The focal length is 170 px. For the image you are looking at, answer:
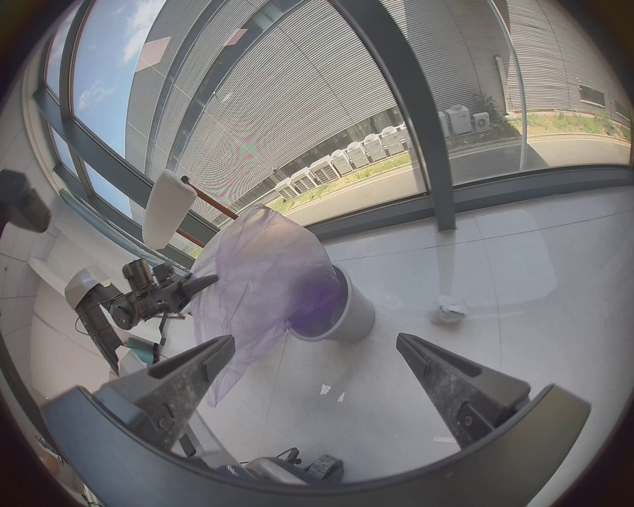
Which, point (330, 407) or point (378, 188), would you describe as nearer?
point (330, 407)

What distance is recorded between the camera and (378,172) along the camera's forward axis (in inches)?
23.13

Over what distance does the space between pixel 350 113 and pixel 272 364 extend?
102.6 centimetres

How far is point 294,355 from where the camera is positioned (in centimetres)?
65.9

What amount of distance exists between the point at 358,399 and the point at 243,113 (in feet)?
3.38

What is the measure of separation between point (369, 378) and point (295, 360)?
322 millimetres

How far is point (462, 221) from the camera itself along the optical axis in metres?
0.49

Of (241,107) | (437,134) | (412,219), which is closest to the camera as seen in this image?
(437,134)

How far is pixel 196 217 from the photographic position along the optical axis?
44.87 inches

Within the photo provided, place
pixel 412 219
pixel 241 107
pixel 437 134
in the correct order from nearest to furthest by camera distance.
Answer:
pixel 437 134
pixel 241 107
pixel 412 219

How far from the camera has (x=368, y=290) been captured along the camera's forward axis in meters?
0.61

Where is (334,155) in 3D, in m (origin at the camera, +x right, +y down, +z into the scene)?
(0.070, -0.363, 0.577)

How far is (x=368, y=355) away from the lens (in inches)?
19.34

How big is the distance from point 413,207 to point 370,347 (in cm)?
53.5

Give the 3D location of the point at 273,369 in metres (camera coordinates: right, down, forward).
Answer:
(-0.192, 0.525, 0.679)

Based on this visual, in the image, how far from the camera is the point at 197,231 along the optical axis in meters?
1.16

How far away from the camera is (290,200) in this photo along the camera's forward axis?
851 mm

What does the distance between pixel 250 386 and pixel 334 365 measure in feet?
1.67

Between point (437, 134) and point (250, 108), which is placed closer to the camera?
point (437, 134)

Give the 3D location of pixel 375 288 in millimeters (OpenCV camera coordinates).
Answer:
(220, 125, 599)

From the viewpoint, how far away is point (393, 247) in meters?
0.64

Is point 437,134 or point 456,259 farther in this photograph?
point 456,259

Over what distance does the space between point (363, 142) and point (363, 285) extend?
51.4 cm
